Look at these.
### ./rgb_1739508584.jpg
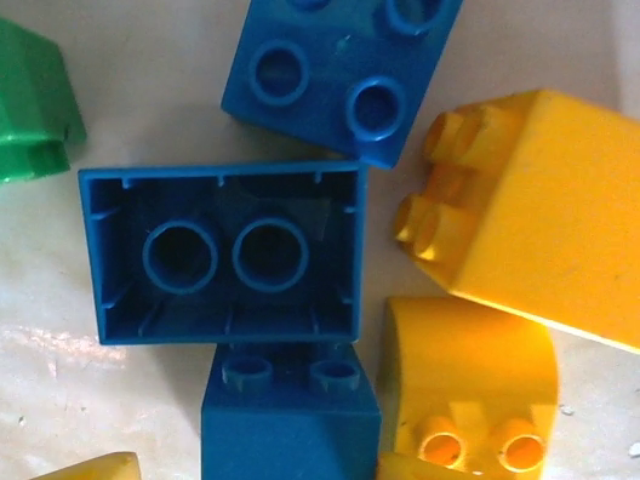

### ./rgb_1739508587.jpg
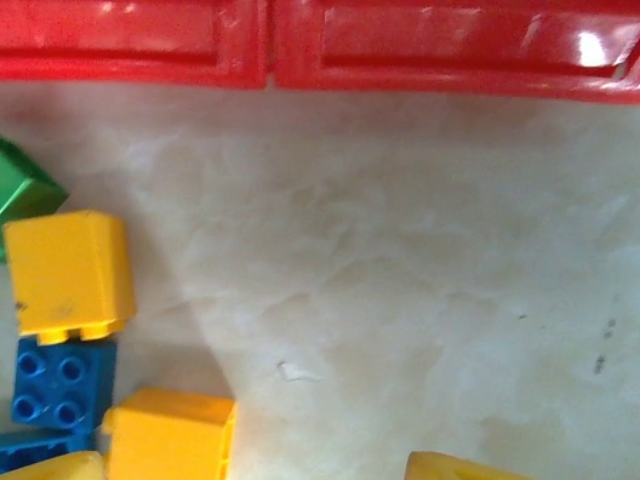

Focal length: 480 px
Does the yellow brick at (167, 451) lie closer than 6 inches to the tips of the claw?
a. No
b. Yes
b
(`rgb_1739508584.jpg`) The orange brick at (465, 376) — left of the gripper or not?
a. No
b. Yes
a
